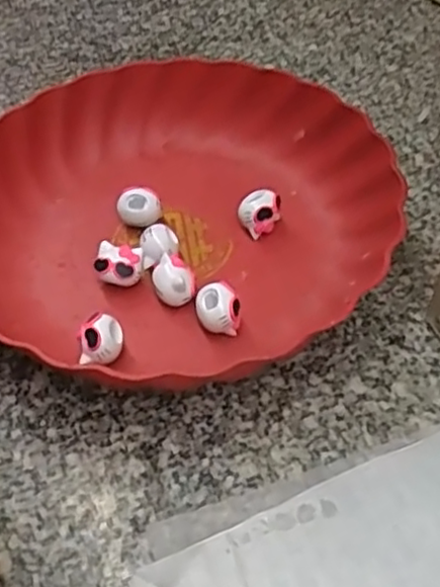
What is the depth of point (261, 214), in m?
0.381
